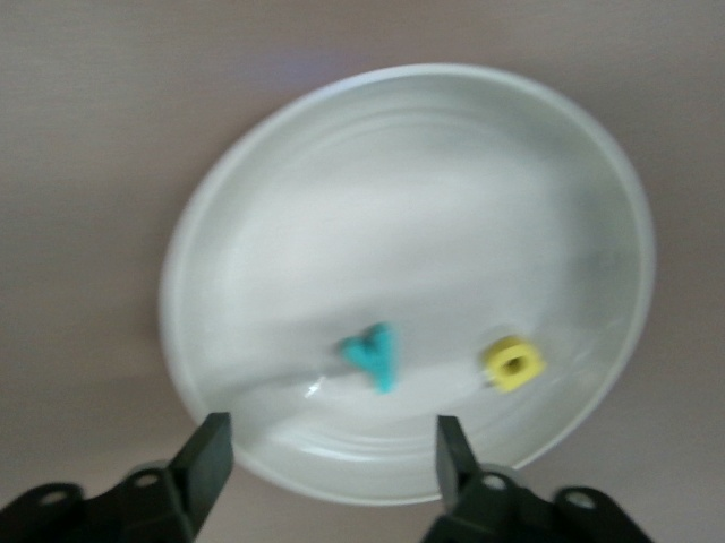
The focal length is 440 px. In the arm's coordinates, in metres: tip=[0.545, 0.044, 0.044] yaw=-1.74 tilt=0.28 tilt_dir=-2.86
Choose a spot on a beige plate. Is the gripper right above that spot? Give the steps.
Beige plate: at (340, 171)
Going straight down, the gripper lands at: (329, 368)
Error right in the image ≈ 0.007 m
Error up in the image ≈ 0.090 m
Image right, in the arm's axes = (cos(yaw), sin(yaw)) = (cos(-1.74), sin(-1.74)) = (-0.168, -0.986)
Image up, in the arm's axes = (-sin(yaw), cos(yaw)) = (0.986, -0.168)
Move = error right × image right + error up × image up = 0.007 × (-0.168, -0.986) + 0.090 × (0.986, -0.168) = (0.088, -0.022) m
Target = tip + move = (0.545, 0.044) + (0.088, -0.022) = (0.633, 0.022) m
Distance to move = √(0.088² + (-0.022)²) = 0.091 m
Lined up (within 0.02 m)? 0.091 ≥ 0.02, so no
